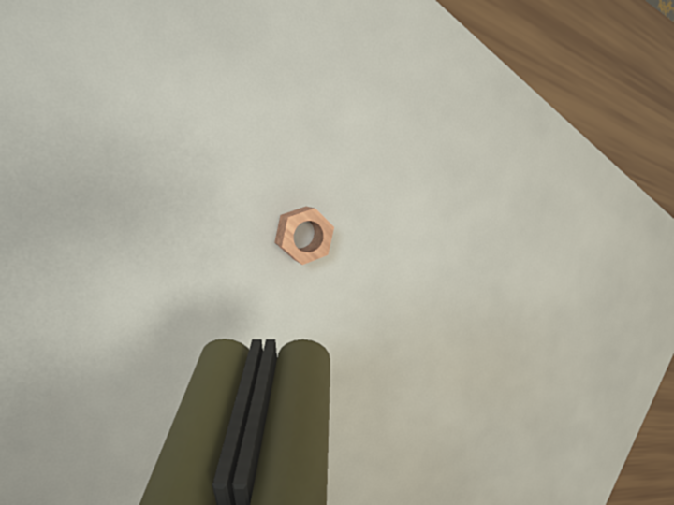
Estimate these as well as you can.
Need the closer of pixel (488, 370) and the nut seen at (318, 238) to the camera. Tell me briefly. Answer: The nut seen at (318, 238), I think.
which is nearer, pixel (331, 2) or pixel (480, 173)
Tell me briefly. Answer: pixel (331, 2)
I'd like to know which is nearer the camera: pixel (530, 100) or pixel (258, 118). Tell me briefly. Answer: Pixel (258, 118), it seems.
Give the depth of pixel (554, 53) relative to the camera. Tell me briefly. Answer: Close to 21.2 centimeters.
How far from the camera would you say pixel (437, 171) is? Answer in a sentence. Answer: The camera is 19.5 centimeters from pixel (437, 171).
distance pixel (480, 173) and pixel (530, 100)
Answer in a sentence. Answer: I get 4.5 centimeters.
